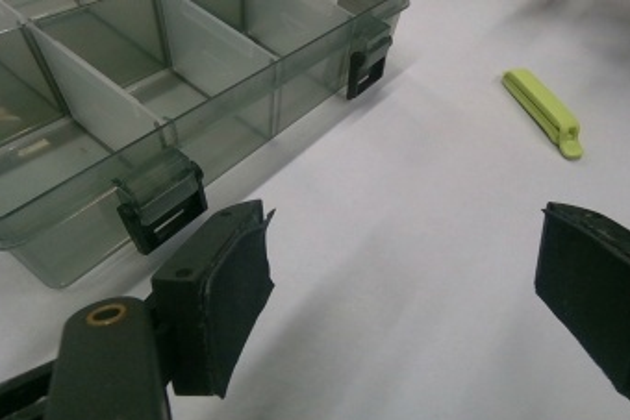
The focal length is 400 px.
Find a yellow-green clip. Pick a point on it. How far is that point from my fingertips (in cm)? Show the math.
Where the fingertips would meet: pixel (397, 229), depth ≈ 11.2 cm
Yellow-green clip: pixel (536, 98), depth ≈ 22.2 cm
Ahead = object depth - fingertip depth = 22.2 - 11.2 = 11.0 cm
Right of the fingertips ≈ 8.7 cm
Down from the fingertips ≈ -7.0 cm
Distance = sqrt(ahead^2 + right^2 + down^2) = sqrt(11.0^2 + 8.7^2 + (-7.0)^2) = 15.7 cm
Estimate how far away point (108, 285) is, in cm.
12.9
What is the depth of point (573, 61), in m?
0.278
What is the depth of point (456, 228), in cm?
17.1
